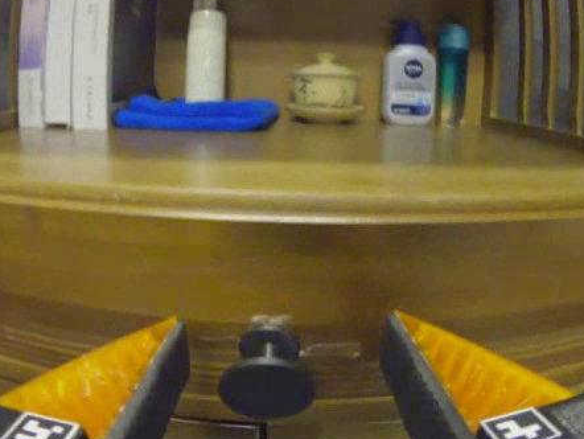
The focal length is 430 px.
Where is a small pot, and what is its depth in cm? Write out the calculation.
Pixel: (323, 85)
Endpoints: (292, 80), (357, 80)
Size in the image = 357 - 292 = 65 px
Real size ≈ 6.7 cm
Depth = focal length × real size / size in the image = 430 × 6.7 / 65 = 44.3 cm
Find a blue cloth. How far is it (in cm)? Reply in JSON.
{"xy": [223, 114], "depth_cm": 36.5}
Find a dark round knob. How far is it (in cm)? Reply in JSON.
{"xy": [264, 382], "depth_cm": 12.3}
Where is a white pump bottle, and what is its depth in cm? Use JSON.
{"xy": [205, 39], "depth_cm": 44.8}
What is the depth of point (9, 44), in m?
0.340
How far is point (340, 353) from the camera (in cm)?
17.1
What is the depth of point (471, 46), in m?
0.490
